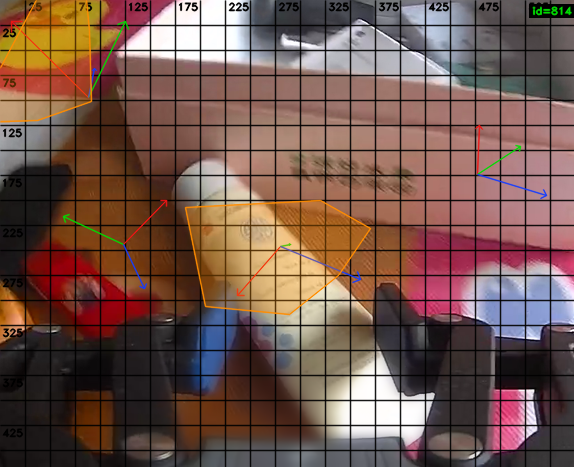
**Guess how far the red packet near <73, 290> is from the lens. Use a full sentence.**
In camera coordinates, the red packet near <73, 290> has a depth of 18.5 centimeters.

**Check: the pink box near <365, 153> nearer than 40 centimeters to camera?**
yes

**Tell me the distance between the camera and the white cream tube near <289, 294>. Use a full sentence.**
From where the picture was taken, the white cream tube near <289, 294> is about 14.2 centimeters away.

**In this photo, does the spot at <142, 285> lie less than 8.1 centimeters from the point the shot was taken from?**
no

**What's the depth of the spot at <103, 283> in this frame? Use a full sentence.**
The distance between the lens and the spot at <103, 283> is 18.7 centimeters.

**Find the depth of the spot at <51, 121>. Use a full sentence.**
From where the picture was taken, the spot at <51, 121> is about 28.5 centimeters away.

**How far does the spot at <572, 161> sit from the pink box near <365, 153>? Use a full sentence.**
Taking depth into account, the pink box near <365, 153> and the spot at <572, 161> are 7.6 centimeters apart.

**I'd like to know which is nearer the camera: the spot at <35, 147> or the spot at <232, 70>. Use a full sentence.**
Looking at the spot at <35, 147> and the spot at <232, 70>, what sits nearer the lens is the spot at <232, 70>.

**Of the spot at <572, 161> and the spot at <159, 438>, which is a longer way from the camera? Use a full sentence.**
In this photo, of the spot at <572, 161> and the spot at <159, 438>, the more distant one is the spot at <572, 161>.

